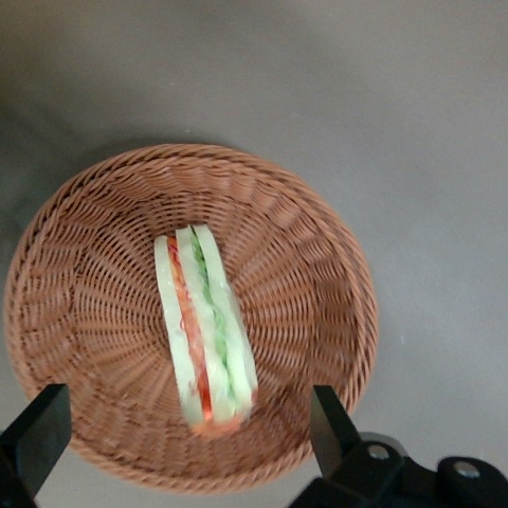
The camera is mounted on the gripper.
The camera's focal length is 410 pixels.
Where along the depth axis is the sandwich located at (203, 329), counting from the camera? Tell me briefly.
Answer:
10.9 in from the camera.
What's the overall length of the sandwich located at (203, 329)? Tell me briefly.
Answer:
About 5.9 in, I think.
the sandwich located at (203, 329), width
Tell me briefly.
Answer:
Somewhere near 2.1 in.
